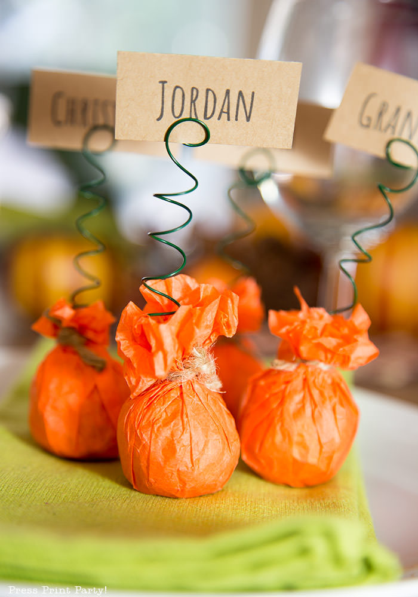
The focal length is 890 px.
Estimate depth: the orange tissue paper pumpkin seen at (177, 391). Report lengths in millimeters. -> roughly 302 mm
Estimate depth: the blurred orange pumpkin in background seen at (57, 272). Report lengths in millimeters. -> roughly 643 mm
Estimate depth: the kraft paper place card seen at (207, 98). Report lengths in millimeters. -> roughly 296 mm
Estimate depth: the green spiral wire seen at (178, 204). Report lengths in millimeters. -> roughly 301 mm
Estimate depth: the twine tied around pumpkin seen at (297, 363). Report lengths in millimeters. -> roughly 325 mm
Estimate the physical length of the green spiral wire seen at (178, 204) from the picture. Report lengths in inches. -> roughly 2.7 in
